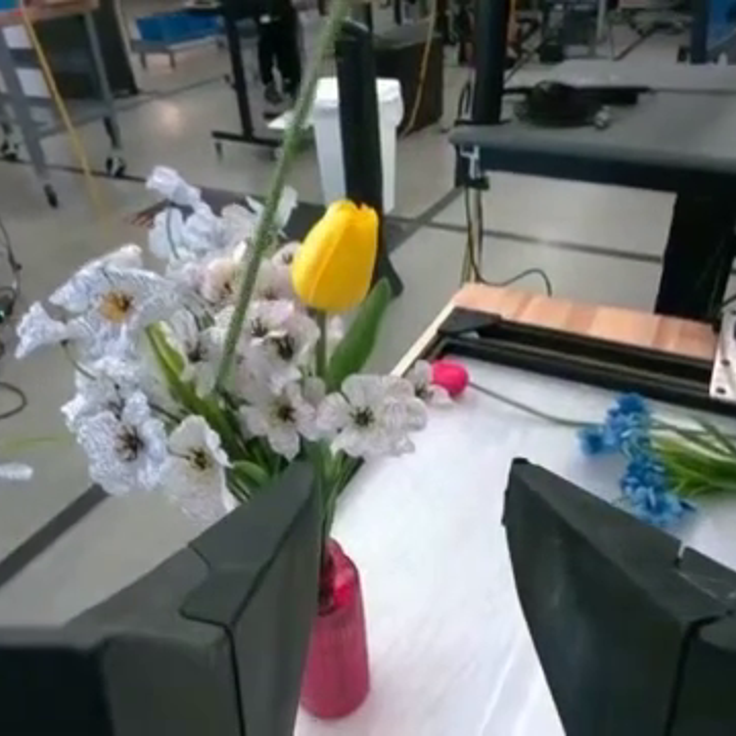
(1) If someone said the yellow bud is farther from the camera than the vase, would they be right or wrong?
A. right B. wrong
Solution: B
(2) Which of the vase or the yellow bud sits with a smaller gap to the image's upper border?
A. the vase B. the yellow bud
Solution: B
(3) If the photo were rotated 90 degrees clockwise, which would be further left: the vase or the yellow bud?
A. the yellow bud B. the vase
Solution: B
